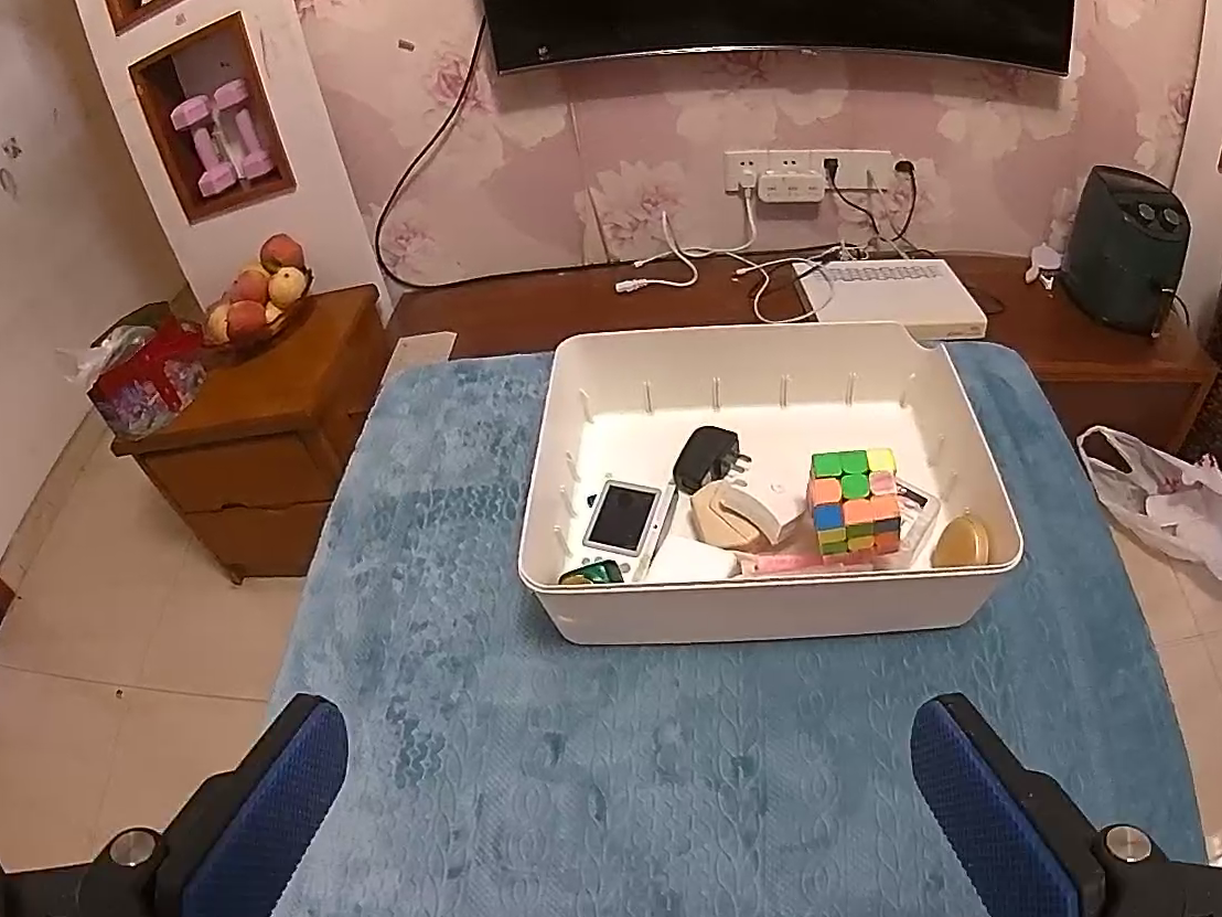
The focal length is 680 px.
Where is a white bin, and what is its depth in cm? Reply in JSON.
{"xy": [770, 614], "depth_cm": 40.1}
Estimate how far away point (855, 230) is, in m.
1.241
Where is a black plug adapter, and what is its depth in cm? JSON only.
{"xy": [706, 456], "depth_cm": 51.6}
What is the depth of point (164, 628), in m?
1.306
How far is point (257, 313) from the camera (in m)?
1.053
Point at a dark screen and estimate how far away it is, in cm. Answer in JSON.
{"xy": [621, 520], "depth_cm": 48.2}
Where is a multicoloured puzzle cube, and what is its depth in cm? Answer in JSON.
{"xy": [855, 503], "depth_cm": 39.7}
